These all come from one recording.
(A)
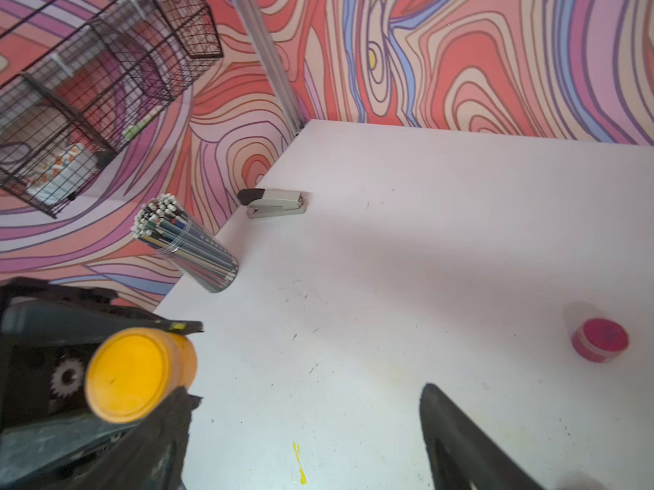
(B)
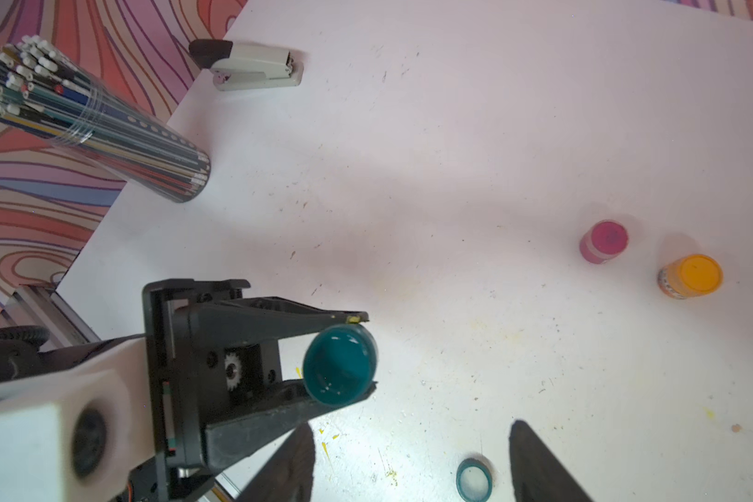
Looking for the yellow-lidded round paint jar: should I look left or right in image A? Left
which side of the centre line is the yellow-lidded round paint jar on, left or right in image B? Right
